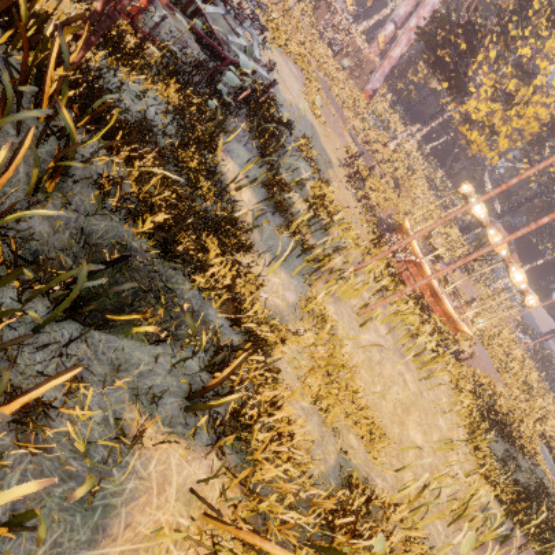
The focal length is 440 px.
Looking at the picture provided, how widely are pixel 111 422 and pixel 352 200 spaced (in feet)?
65.7

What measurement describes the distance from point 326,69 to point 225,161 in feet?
112

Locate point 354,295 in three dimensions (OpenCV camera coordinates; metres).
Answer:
(2.51, 0.59, 14.21)

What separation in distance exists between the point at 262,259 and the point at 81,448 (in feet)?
26.8

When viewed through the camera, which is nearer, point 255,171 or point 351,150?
point 255,171

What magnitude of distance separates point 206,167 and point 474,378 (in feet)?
67.7

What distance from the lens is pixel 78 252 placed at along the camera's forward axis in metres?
5.23

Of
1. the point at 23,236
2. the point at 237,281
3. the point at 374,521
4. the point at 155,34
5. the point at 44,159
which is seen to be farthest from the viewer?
the point at 155,34

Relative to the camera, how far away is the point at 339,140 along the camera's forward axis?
27.8m

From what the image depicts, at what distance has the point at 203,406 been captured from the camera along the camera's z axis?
14.4 feet

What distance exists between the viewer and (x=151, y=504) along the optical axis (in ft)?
12.5

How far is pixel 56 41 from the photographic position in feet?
14.7

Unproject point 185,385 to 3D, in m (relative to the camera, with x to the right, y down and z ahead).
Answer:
(-1.00, 1.19, 4.78)

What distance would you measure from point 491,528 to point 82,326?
1228 centimetres

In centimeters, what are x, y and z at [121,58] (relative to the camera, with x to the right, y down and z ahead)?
(-333, -468, 953)

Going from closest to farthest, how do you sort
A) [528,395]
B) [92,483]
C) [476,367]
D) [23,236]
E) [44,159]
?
[92,483] → [23,236] → [44,159] → [476,367] → [528,395]

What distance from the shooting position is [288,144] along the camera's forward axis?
18.1 meters

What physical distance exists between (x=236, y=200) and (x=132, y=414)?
7166mm

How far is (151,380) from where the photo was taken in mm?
4631

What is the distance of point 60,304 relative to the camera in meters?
3.90

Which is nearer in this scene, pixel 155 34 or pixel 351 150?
pixel 155 34

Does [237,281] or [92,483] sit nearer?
[92,483]

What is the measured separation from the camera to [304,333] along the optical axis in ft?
35.2
